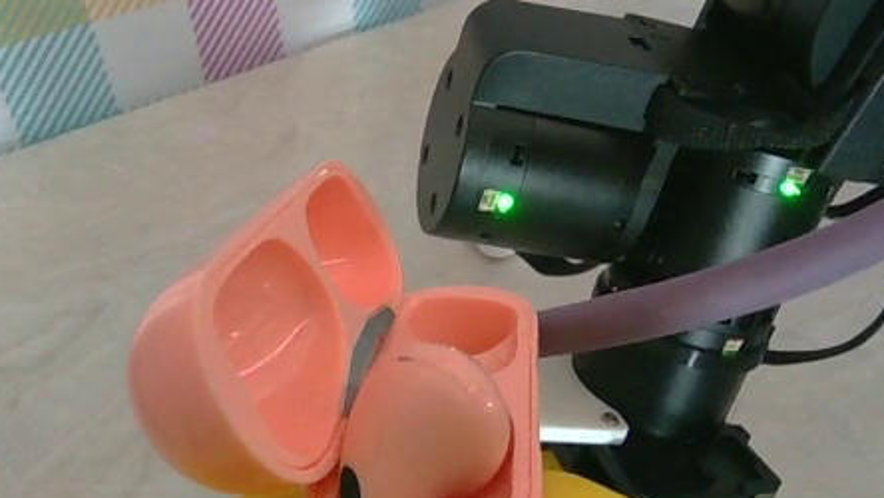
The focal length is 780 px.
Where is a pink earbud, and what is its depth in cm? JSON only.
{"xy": [429, 421], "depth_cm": 6.7}
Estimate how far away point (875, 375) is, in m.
0.44
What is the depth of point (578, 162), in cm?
21.5
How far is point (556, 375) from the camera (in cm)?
27.8
